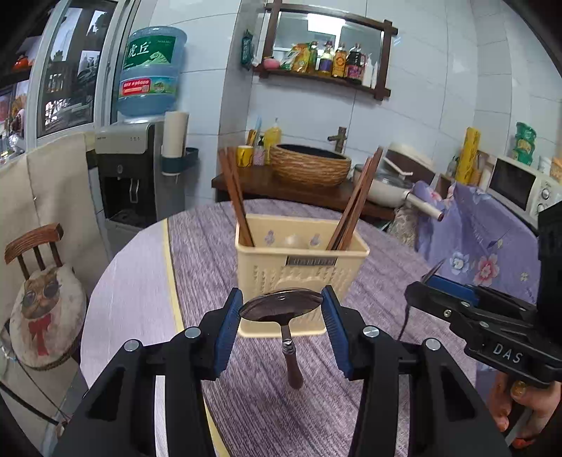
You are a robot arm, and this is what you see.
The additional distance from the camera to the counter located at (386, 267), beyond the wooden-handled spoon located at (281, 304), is 35.7 cm.
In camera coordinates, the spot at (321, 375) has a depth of 23.6 cm.
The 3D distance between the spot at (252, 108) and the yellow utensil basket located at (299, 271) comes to 117.3 cm.
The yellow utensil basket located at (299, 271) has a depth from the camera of 21.7 cm.
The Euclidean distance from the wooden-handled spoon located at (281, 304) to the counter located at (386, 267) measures 43.8 cm.
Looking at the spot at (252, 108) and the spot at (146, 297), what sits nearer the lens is the spot at (146, 297).
